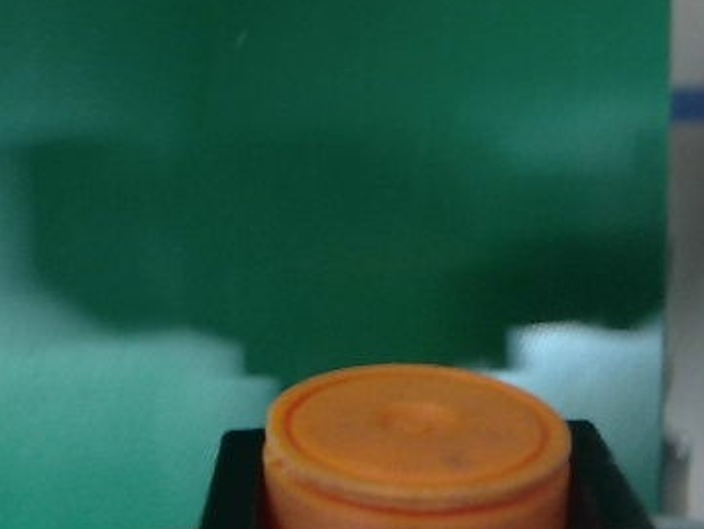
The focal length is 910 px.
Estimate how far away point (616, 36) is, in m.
0.18
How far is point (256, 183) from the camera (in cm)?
18.3
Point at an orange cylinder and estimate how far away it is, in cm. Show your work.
Position in the image: (417, 480)
Endpoints: (266, 491), (567, 491)
Apparent size = 567 − 266 = 301 px
Physical size ≈ 4.4 cm
Depth = focal length × physical size ÷ apparent size = 910 × 4.4 ÷ 301 = 13.3 cm
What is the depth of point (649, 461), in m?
0.19
